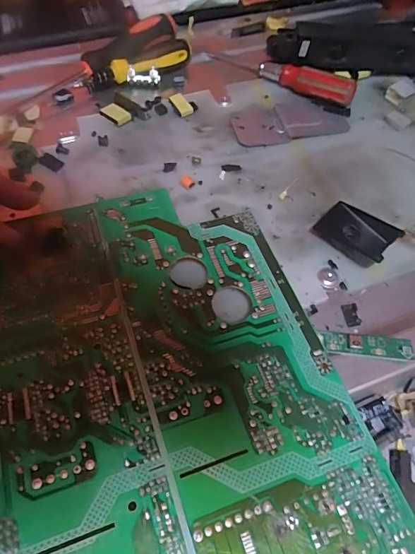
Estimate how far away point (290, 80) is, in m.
0.323
